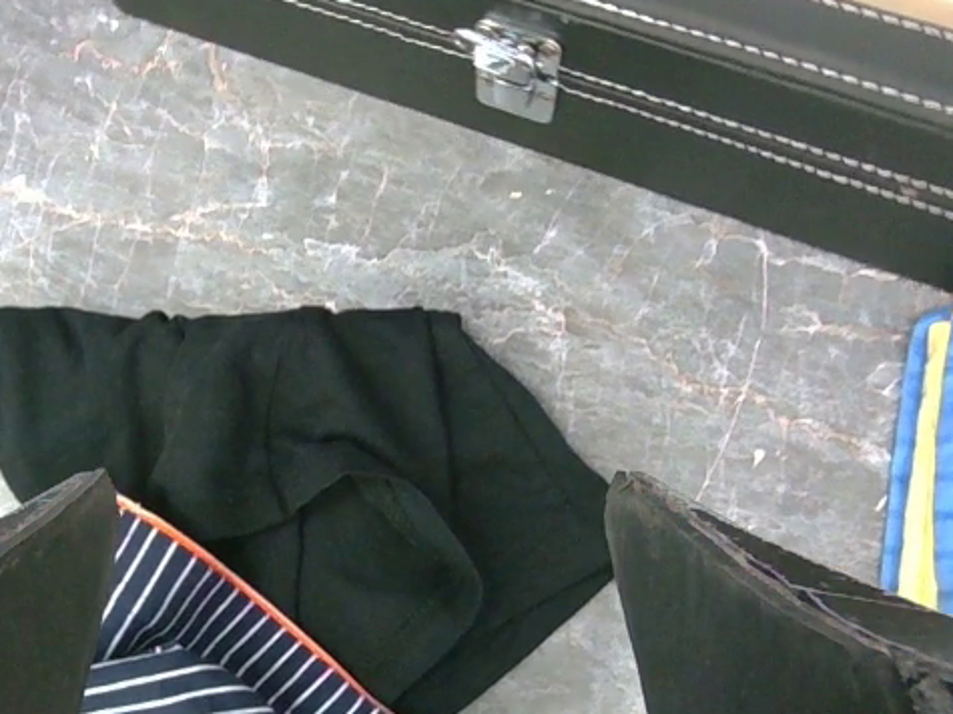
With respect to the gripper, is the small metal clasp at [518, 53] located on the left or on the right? right
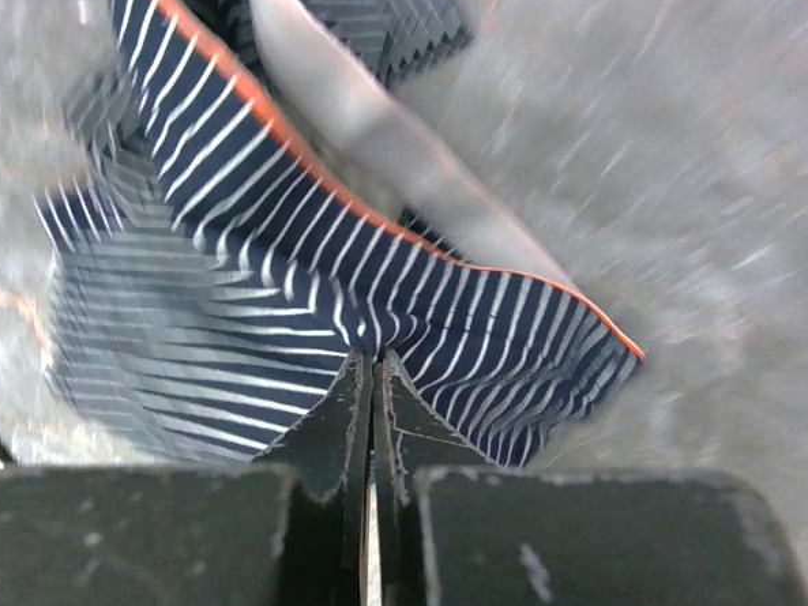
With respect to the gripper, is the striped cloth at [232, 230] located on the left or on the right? left
